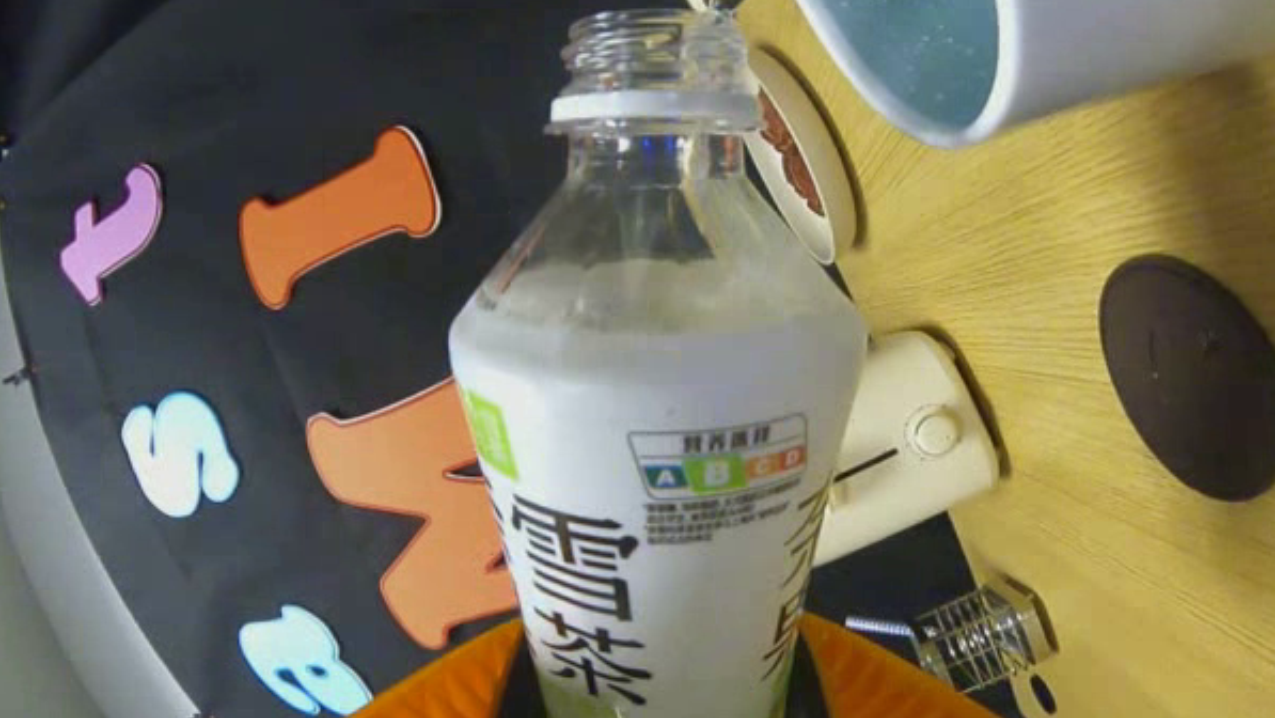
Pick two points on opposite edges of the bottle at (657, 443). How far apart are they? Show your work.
True span ~ 4.9 cm
Opposite edges: (488, 484), (852, 398)
Span in the image = sqrt((852 - 488)**2 + (484 - 398)**2) = 374 px
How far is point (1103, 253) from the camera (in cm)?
21.6
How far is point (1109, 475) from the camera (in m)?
0.269
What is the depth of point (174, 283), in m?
0.854
